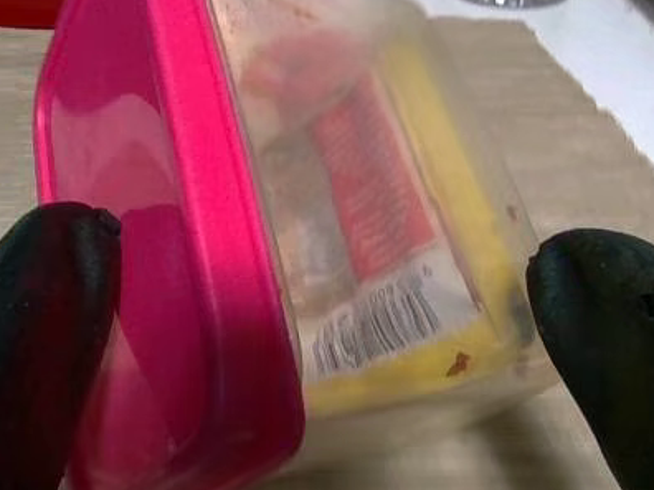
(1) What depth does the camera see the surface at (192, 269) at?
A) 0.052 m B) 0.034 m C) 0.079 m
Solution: C
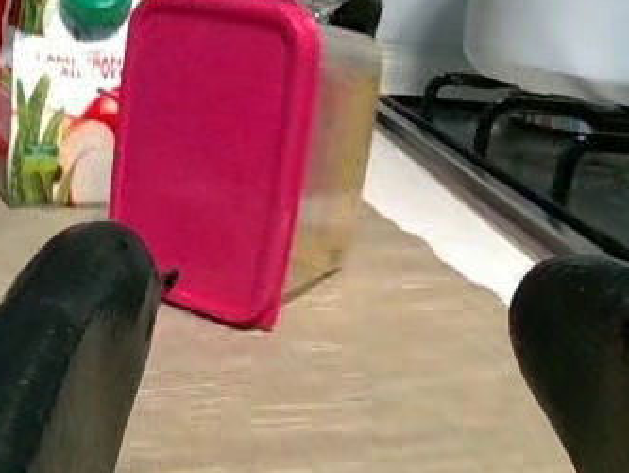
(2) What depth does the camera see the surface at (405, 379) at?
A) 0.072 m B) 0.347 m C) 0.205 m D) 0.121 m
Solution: C
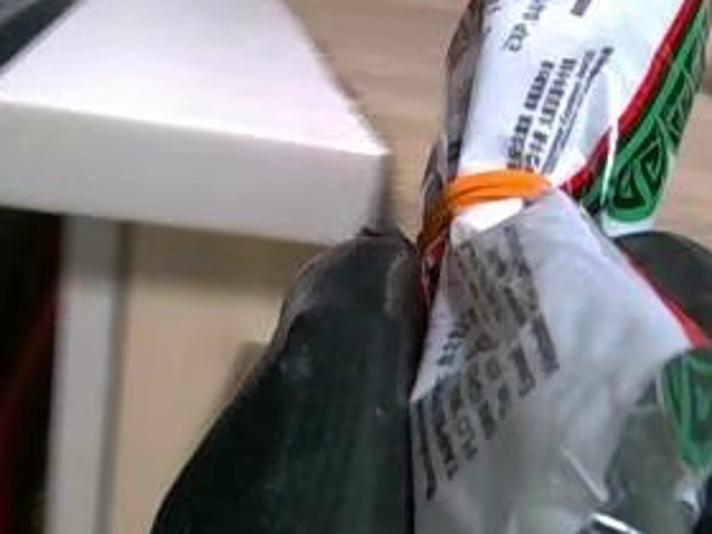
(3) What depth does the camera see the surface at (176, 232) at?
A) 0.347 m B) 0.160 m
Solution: A
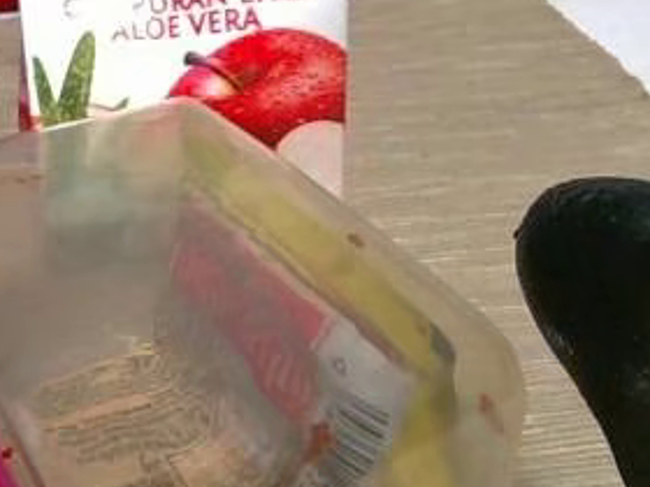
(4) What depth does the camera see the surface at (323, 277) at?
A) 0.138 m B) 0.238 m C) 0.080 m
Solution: A
